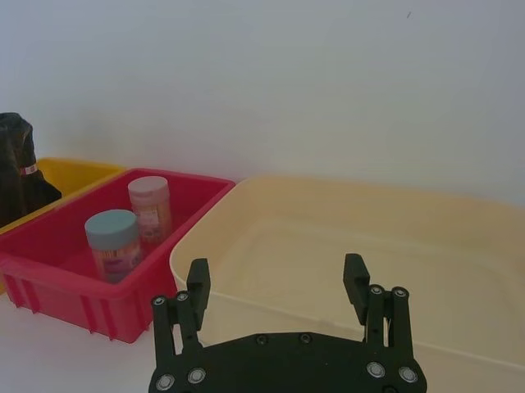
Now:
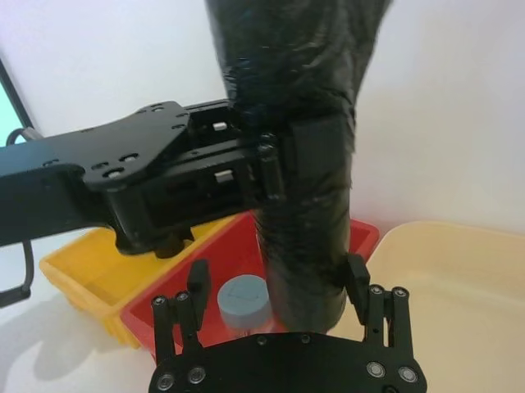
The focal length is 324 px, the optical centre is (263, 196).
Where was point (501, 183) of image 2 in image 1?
[317, 140]
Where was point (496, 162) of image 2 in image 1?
[312, 123]
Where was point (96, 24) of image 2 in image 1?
out of view
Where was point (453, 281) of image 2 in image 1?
[293, 222]
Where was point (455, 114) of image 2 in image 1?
[284, 86]
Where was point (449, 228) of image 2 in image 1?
[287, 178]
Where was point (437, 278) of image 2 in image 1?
[282, 222]
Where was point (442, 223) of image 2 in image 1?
[282, 174]
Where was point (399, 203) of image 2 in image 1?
[251, 162]
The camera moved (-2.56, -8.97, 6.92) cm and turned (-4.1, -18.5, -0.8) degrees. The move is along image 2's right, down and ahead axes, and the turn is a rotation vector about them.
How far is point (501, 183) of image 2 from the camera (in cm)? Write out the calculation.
Same point in image 1: (317, 140)
Lens distortion: small
Corrected for the turn = (317, 140) rotated by (4.1, 18.5, 0.8) degrees = (438, 109)
Disparity in y = 109 - 183 = -74 px
Pixels from centre = 109 - 196 = -87 px
Depth = (focal length × move down - pixels from centre × move ahead) / disparity = (324 × (-8.97) - (-87) × 6.92) / (-74) = (-2906.28 - (-602.04)) / (-74) = -2304.24 / (-74) = 31.1 cm
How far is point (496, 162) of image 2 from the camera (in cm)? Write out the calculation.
Same point in image 1: (312, 123)
Lens distortion: small
Corrected for the turn = (312, 123) rotated by (4.1, 18.5, 0.8) degrees = (433, 90)
Disparity in y = 90 - 162 = -72 px
Pixels from centre = 90 - 196 = -106 px
Depth = (focal length × move down - pixels from centre × move ahead) / disparity = (324 × (-8.97) - (-106) × 6.92) / (-72) = (-2906.28 - (-733.52)) / (-72) = -2172.76 / (-72) = 30.2 cm
